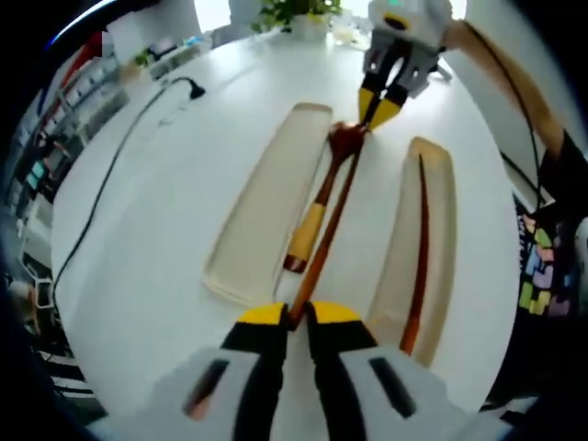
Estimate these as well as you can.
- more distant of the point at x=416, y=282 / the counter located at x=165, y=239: the counter located at x=165, y=239
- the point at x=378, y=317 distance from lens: 11.2cm
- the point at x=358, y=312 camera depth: 11.5cm
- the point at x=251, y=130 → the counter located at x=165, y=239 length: 15.8cm
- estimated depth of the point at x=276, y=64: 35.3cm
